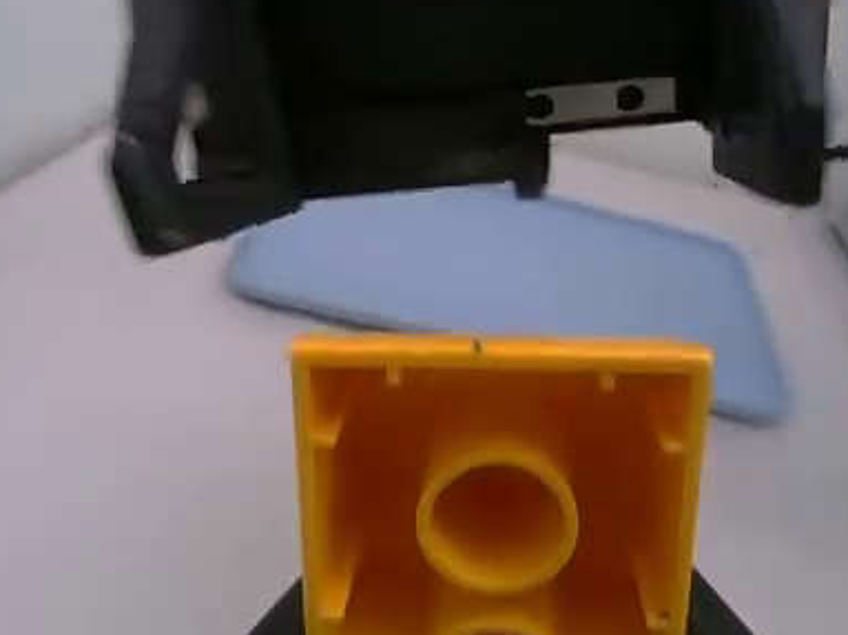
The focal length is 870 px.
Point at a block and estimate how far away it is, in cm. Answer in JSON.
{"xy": [503, 580], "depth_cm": 7.3}
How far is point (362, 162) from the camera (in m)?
0.193
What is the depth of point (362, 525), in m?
0.079
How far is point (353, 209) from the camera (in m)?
0.694
